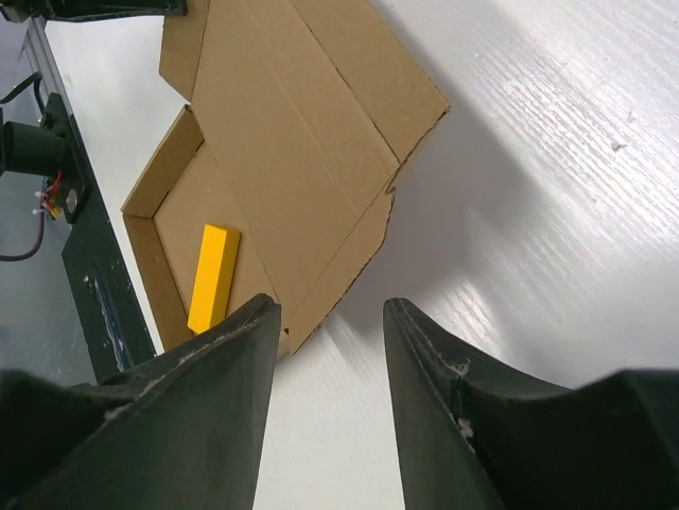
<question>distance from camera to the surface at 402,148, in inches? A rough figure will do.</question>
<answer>About 6 in.</answer>
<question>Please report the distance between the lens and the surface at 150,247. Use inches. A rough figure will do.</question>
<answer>I'd estimate 15 in.</answer>
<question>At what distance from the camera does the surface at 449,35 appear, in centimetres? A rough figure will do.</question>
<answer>Estimated at 22 cm.</answer>
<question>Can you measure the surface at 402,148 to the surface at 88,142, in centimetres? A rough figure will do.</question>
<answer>I get 49 cm.</answer>
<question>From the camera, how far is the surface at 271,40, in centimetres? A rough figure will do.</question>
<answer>Its depth is about 21 cm.</answer>
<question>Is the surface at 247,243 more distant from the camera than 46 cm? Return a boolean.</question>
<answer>False</answer>
